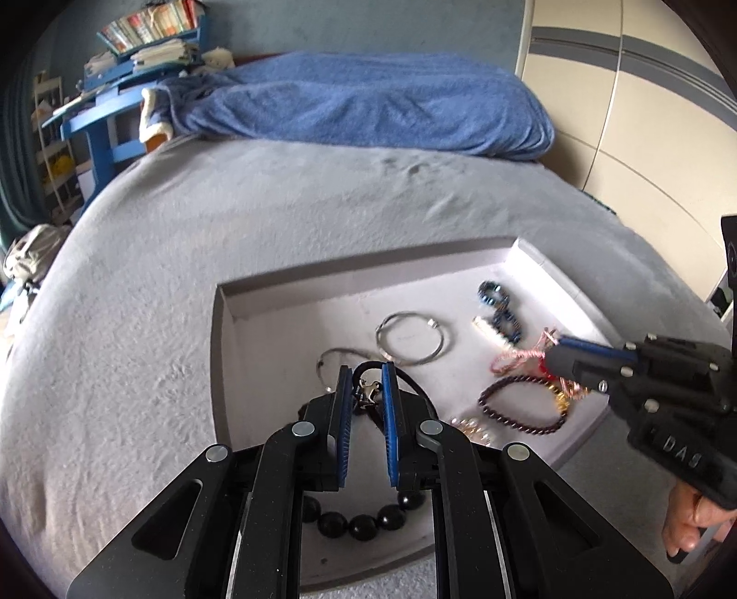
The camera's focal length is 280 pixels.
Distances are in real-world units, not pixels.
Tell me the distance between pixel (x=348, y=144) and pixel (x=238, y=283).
It comes to 69.9 cm.
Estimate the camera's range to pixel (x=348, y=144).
Pixel (x=348, y=144) sits about 72.1 cm away.
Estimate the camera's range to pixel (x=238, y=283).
18.3 cm or so.
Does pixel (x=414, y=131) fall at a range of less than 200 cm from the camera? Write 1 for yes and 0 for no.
1
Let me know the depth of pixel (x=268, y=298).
The camera is 20.0 cm from pixel (x=268, y=298).
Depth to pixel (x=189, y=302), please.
It's roughly 20.8 cm from the lens.
